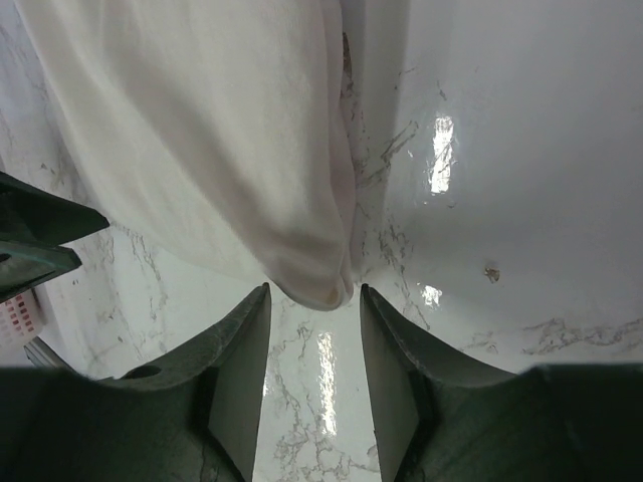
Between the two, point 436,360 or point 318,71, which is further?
point 318,71

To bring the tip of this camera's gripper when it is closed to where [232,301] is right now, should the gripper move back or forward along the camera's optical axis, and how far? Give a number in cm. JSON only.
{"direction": "forward", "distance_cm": 9.3}

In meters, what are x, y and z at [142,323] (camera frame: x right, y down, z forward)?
(-0.156, 0.072, 0.344)

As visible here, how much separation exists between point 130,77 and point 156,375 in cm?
13.0

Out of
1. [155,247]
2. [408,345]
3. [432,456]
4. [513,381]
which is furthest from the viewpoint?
[155,247]

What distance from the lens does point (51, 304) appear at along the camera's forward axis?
0.53 meters

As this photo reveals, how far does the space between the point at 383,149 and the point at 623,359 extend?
0.334 ft

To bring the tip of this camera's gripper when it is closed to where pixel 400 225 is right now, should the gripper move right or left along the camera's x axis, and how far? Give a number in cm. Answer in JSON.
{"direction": "right", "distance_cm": 3.3}

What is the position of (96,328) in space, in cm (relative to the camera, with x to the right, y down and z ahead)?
(-24.7, 9.7, 43.3)

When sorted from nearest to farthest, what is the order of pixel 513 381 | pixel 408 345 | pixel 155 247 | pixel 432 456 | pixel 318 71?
pixel 513 381 → pixel 432 456 → pixel 408 345 → pixel 318 71 → pixel 155 247

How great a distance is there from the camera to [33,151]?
1.241ft

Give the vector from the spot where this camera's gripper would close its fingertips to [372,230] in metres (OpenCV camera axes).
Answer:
(0.023, -0.025, 0.011)

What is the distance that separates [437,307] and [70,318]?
494 mm

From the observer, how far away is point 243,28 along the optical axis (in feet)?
0.39

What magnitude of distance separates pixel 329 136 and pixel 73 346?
0.53 metres

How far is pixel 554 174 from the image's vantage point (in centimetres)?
11.4

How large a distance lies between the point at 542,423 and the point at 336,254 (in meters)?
0.12

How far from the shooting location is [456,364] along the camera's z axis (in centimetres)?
7.7

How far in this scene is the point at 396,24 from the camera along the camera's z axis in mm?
128

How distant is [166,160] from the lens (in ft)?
0.53

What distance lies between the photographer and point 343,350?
0.636 feet

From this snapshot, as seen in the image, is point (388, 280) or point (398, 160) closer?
point (398, 160)

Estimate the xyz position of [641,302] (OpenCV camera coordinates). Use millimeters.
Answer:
(91, 17, 110)

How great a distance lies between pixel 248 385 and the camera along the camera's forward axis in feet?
0.33

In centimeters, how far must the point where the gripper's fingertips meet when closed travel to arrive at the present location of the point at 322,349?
6.5
